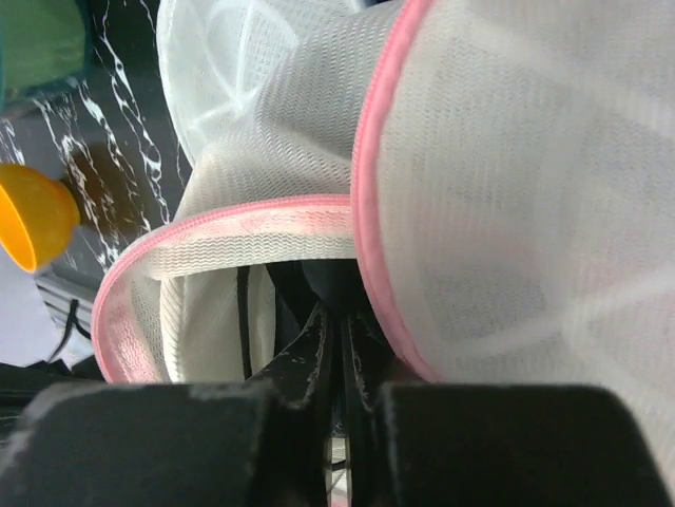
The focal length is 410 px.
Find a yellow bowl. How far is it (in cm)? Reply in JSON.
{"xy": [38, 208], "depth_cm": 38.1}
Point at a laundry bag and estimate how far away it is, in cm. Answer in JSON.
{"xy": [507, 171], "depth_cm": 10.6}
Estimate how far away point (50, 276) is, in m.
0.60
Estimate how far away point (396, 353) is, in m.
0.10
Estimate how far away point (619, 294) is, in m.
0.11
